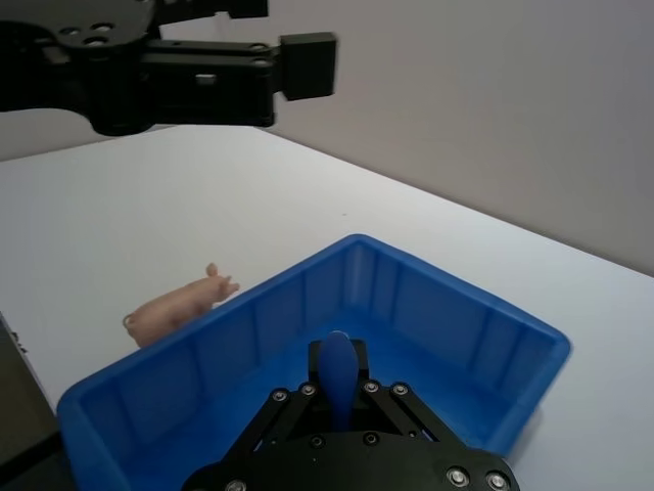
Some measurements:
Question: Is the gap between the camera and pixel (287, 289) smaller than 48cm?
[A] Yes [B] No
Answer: A

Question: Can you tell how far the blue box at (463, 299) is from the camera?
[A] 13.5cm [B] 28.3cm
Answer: B

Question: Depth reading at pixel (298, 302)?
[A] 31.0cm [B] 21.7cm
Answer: A

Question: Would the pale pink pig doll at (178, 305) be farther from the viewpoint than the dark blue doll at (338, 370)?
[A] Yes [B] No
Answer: A

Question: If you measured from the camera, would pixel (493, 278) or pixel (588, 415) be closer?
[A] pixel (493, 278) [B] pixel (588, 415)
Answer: B

